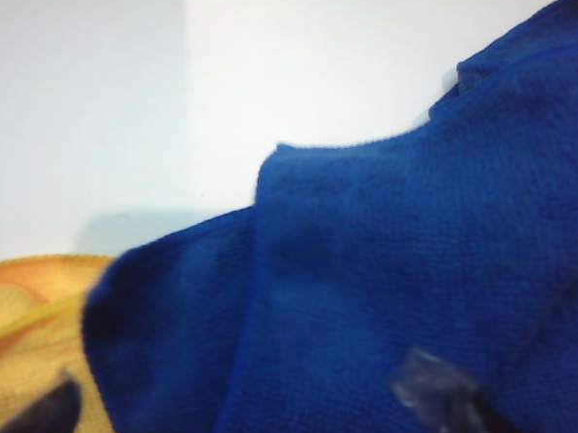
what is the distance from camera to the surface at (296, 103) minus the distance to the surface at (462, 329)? About 80mm
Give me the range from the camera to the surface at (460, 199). About 122mm
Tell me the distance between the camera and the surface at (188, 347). About 131mm
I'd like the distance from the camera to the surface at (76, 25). About 196mm
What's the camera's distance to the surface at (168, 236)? About 154mm
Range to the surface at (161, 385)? About 128mm
